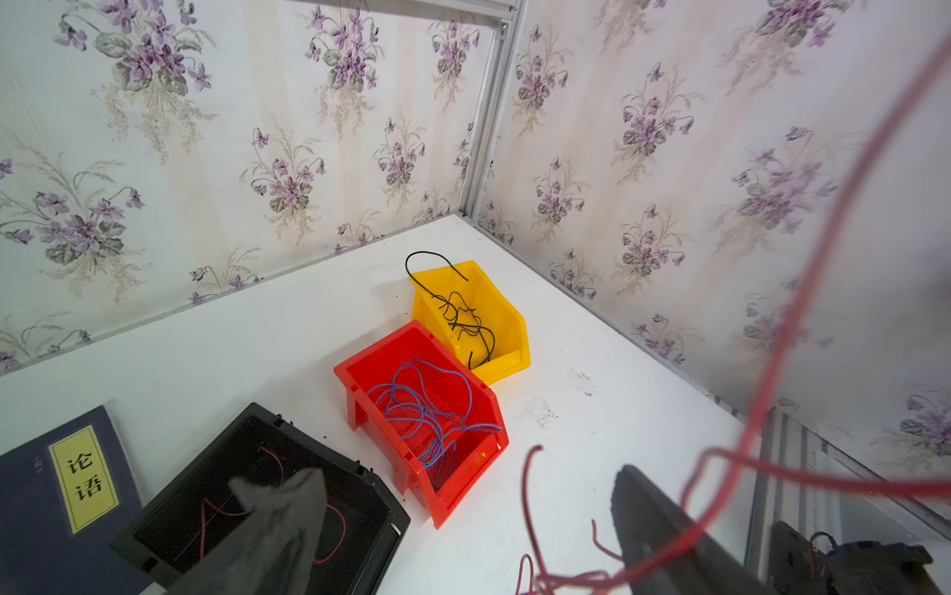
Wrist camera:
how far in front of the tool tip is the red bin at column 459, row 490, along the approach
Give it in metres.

0.159 m

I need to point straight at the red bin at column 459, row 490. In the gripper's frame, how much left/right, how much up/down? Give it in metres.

Left: 0.010 m, down: 0.237 m

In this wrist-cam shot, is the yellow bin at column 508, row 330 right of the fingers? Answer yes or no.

Yes

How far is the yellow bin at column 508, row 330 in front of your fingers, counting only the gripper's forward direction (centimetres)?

36.7 cm

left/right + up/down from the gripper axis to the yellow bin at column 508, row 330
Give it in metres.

Right: 0.059 m, down: 0.188 m

